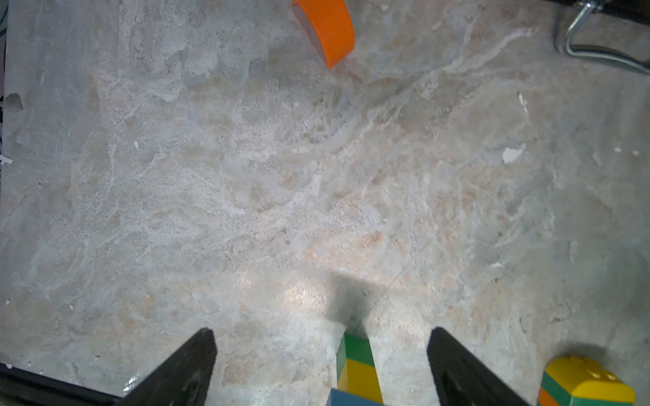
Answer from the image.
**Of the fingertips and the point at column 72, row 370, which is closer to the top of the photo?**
The fingertips.

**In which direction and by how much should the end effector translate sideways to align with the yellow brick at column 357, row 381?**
Right: 0.034 meters.

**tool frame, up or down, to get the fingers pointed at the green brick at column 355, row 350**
Down.

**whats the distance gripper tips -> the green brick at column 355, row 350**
0.187 meters.

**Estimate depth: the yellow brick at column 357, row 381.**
0.214 meters.

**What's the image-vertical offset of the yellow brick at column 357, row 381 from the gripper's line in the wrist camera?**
Down: 0.145 meters.

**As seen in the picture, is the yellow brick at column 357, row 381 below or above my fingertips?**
Below.

